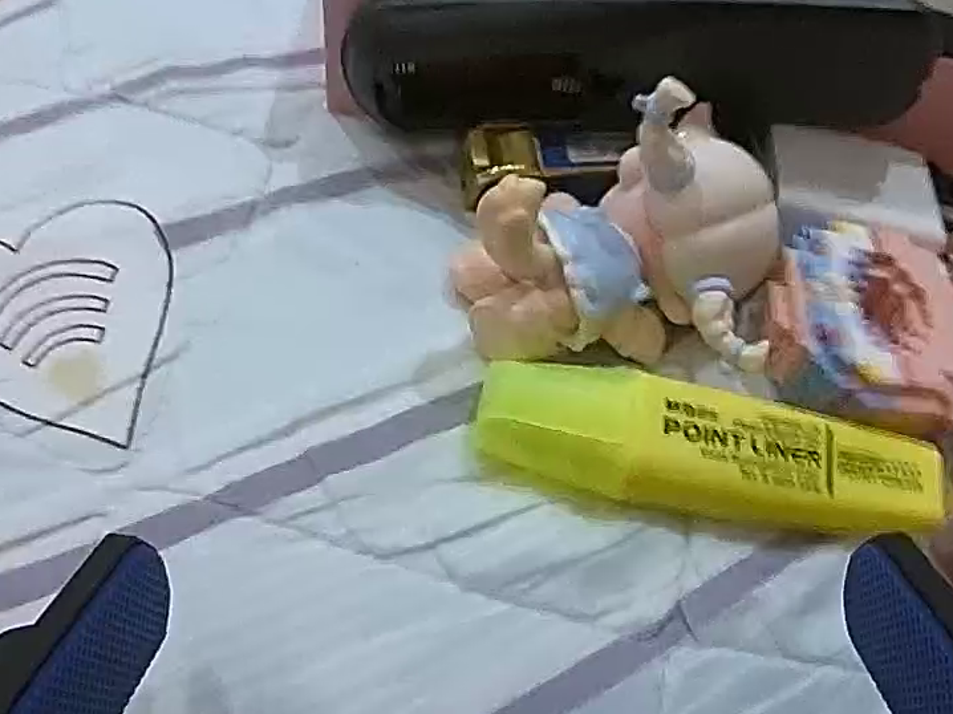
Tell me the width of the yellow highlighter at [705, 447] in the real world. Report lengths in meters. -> 0.026 m.
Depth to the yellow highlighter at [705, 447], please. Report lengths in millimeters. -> 151 mm.
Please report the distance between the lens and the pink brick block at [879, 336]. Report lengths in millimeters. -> 164 mm.
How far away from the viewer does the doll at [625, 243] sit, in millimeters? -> 172 mm.
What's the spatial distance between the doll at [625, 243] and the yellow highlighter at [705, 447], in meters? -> 0.047 m.
